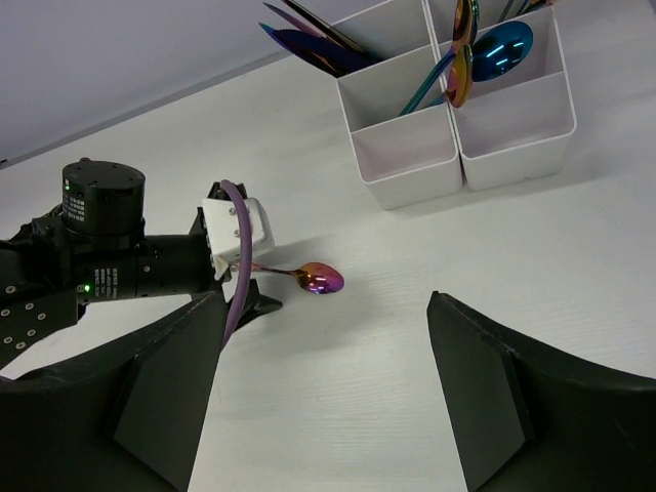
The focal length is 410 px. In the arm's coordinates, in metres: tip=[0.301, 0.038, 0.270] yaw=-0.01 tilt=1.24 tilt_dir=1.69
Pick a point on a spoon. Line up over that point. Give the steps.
Spoon: at (315, 277)
Spot straight below the gripper: (434, 359)
Offset right in the picture ≈ -0.118 m
Offset up in the picture ≈ 0.091 m
Picture right, in the arm's axes = (cos(yaw), sin(yaw)) = (cos(-0.01), sin(-0.01)) = (1.000, -0.010)
Picture up, in the arm's axes = (-sin(yaw), cos(yaw)) = (0.010, 1.000)
Move = offset right × picture right + offset up × picture up = -0.118 × (1.000, -0.010) + 0.091 × (0.010, 1.000) = (-0.117, 0.092) m
Target = tip + move = (0.301, 0.038) + (-0.117, 0.092) = (0.184, 0.130) m
Distance to move = √((-0.117)² + 0.092²) = 0.149 m
Already lined up (within 0.02 m)? 0.149 ≥ 0.02, so no
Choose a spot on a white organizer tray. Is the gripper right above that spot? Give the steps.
White organizer tray: at (508, 133)
Spot straight below the gripper: (434, 359)
Offset right in the picture ≈ 0.098 m
Offset up in the picture ≈ 0.214 m
Picture right, in the arm's axes = (cos(yaw), sin(yaw)) = (cos(-0.01), sin(-0.01)) = (1.000, -0.010)
Picture up, in the arm's axes = (-sin(yaw), cos(yaw)) = (0.010, 1.000)
Move = offset right × picture right + offset up × picture up = 0.098 × (1.000, -0.010) + 0.214 × (0.010, 1.000) = (0.100, 0.213) m
Target = tip + move = (0.301, 0.038) + (0.100, 0.213) = (0.401, 0.251) m
Distance to move = √(0.100² + 0.213²) = 0.235 m
Lined up (within 0.02 m)? 0.235 ≥ 0.02, so no
